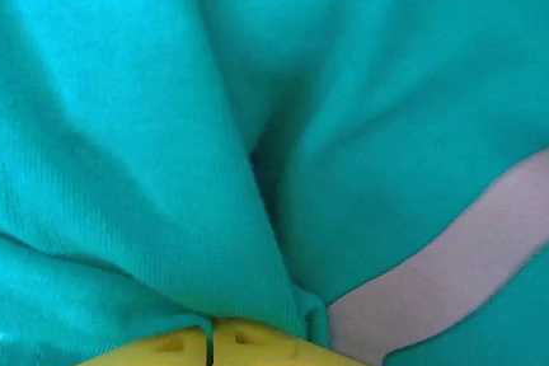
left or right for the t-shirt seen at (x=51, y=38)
left
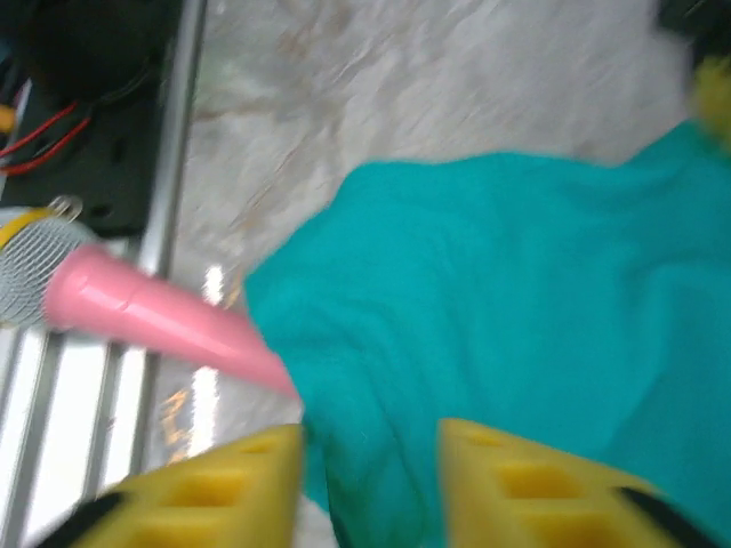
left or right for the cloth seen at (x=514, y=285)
right
